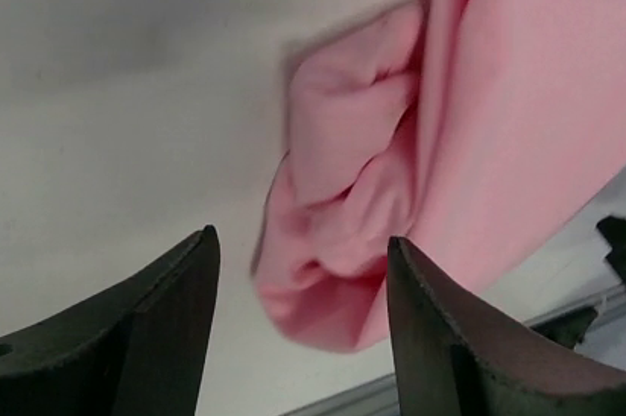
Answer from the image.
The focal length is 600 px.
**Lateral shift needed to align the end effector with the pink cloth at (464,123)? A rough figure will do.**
60mm right

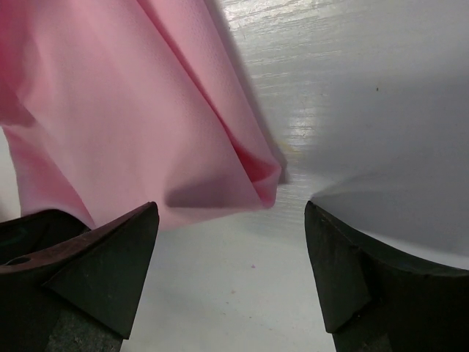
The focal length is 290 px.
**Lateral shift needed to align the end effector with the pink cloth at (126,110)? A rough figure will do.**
59mm left

